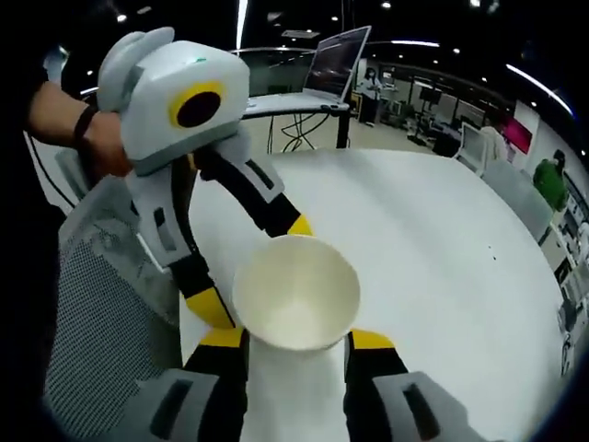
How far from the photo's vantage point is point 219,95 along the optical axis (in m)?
0.07

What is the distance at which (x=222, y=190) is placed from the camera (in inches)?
14.81

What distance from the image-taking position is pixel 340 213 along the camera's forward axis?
327 mm

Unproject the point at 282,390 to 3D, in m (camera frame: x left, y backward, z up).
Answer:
(0.012, -0.144, -0.151)

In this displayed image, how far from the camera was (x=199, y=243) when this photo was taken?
0.27 m

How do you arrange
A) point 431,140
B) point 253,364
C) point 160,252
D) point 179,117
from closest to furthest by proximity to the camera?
1. point 179,117
2. point 160,252
3. point 253,364
4. point 431,140

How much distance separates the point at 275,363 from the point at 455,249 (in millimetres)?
359

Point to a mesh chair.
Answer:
[101, 303]

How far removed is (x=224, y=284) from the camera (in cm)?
22.7

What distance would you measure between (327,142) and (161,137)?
2.77 metres

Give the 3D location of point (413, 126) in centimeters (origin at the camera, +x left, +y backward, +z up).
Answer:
(-295.0, -358.4, 274.1)

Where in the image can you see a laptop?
(336,59)

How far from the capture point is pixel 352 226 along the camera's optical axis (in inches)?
12.03

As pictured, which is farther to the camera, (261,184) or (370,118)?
(370,118)

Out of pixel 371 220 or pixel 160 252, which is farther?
pixel 371 220

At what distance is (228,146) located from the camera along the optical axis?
0.12 meters

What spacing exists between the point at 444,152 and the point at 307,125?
8.767 ft

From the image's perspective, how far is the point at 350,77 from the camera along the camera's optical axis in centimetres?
30.8

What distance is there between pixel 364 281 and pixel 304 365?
129 millimetres
